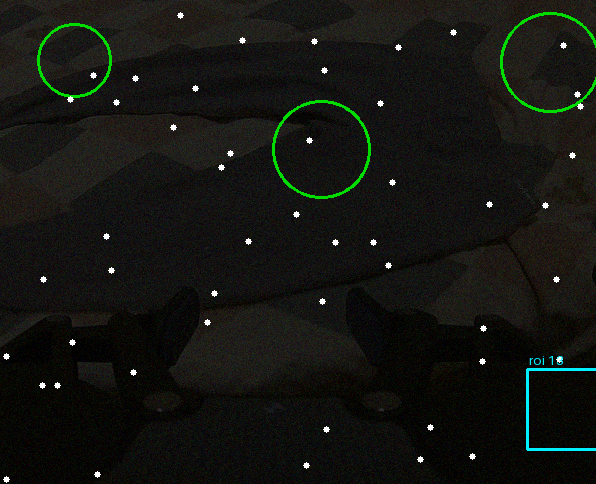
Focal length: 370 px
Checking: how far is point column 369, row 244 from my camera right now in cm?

40.6 cm

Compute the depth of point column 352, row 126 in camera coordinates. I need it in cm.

47.3 cm

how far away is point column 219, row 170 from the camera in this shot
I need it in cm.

44.7 cm

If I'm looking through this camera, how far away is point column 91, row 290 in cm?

37.3 cm

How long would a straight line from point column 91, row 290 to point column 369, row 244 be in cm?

31.6 cm

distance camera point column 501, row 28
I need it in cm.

50.7 cm

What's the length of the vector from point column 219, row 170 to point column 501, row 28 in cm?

54.4 cm

